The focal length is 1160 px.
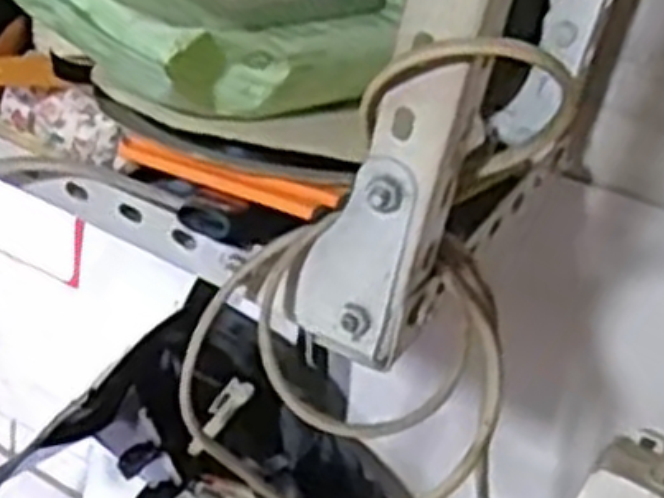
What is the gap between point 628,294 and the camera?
22.75 inches

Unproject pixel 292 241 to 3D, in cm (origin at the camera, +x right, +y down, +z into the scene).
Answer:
(-1.5, -0.2, 40.6)

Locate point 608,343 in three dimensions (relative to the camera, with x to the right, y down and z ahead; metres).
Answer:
(0.126, 0.045, 0.593)

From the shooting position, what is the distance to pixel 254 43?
0.398 metres

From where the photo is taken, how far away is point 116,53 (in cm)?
40.2

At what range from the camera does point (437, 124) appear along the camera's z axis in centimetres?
37.0

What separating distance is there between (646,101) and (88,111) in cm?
23.8

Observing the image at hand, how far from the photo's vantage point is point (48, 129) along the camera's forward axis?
18.47 inches

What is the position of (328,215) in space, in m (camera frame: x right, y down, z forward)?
(-0.003, -0.011, 0.399)

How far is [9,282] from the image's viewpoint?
80.4 cm

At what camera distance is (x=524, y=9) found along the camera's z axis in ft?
1.738

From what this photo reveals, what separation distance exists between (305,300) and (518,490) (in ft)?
0.917

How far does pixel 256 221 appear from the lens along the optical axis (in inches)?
16.21

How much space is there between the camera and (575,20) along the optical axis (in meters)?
0.517
